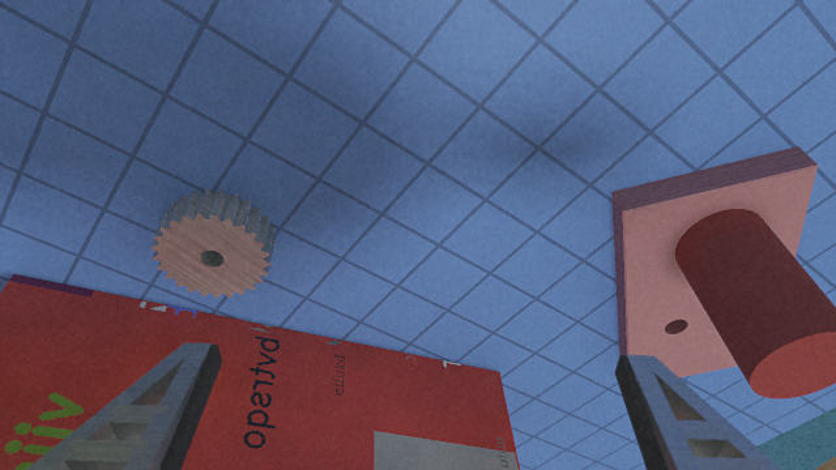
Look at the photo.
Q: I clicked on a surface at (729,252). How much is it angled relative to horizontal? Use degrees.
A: 90 degrees
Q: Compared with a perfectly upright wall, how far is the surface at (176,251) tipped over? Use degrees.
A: 90 degrees
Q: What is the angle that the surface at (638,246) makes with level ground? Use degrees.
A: 0 degrees
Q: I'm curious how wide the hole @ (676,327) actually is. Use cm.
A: 0.7 cm
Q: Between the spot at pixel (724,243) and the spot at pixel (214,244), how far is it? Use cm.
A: 13.0 cm
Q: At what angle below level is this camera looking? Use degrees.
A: 49 degrees
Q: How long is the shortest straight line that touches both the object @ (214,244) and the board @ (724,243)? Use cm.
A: 9.4 cm
